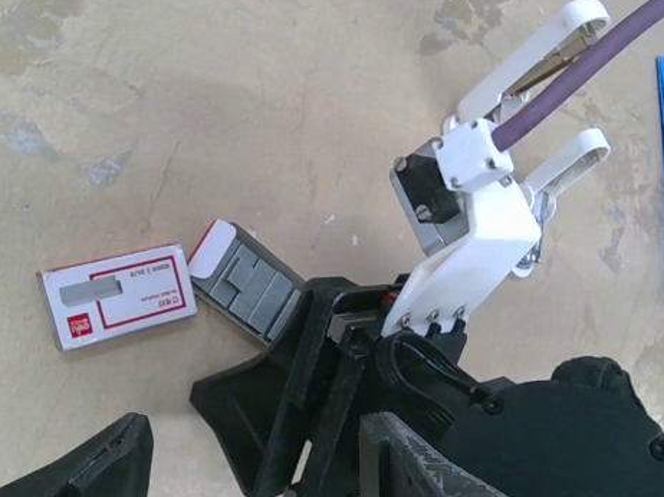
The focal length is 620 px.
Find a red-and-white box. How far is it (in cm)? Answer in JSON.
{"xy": [114, 295], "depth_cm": 29.2}
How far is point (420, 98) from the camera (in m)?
0.411
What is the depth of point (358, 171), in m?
0.385
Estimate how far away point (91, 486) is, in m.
0.101
